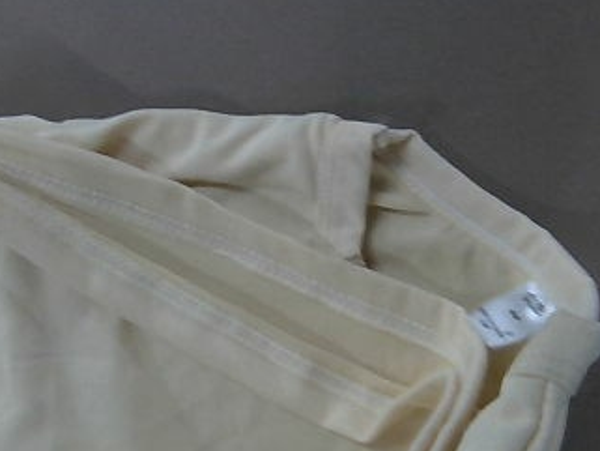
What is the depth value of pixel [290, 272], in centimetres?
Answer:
30.1 cm
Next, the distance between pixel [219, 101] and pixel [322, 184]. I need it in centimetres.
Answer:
5.4 cm
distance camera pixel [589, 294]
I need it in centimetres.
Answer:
27.8 cm
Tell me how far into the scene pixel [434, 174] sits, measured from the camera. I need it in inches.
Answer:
11.7 in
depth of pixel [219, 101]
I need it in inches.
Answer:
12.7 in
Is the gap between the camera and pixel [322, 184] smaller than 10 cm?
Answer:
nope
